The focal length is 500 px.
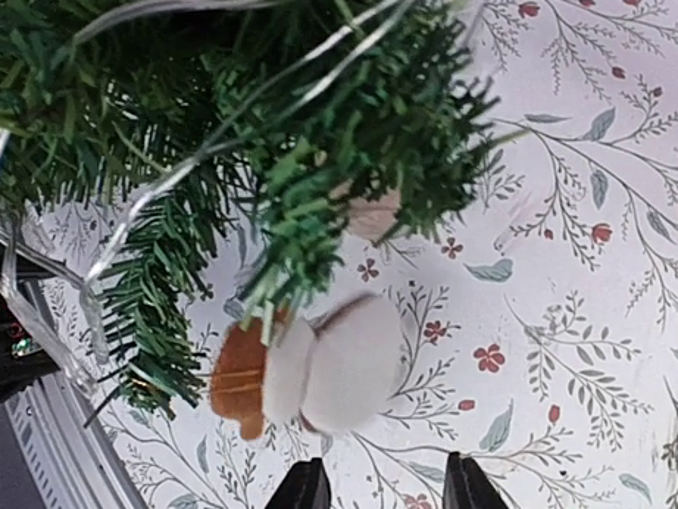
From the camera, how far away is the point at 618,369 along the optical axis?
0.759 feet

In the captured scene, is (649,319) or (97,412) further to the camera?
(97,412)

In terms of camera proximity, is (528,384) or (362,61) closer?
(362,61)

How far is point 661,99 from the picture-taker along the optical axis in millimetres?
246

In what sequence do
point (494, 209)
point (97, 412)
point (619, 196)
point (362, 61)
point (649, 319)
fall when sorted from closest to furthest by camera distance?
point (362, 61)
point (649, 319)
point (619, 196)
point (494, 209)
point (97, 412)

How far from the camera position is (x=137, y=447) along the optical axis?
0.373 meters

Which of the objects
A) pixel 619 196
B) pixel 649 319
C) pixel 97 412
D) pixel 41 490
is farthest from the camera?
pixel 41 490

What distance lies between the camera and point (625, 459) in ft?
0.717

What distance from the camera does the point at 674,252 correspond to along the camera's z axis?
229 millimetres

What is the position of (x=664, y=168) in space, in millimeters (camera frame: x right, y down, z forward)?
(183, -47, 240)

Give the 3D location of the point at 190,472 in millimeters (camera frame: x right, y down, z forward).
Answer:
(-112, 164, 342)

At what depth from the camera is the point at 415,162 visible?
90 mm

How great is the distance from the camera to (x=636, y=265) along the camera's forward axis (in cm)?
23.8

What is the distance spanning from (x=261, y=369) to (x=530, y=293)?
6.01 inches

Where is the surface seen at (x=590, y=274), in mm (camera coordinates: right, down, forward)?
(136, 12, 249)

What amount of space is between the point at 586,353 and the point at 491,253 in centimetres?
7.9

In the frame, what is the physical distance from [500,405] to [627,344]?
0.076m

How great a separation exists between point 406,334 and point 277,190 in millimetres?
218

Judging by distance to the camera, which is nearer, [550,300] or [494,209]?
[550,300]

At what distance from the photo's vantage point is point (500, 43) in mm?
303

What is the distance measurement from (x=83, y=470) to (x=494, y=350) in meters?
0.383

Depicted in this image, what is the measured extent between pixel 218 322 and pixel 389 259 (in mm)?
138

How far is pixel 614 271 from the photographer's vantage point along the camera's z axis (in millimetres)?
243
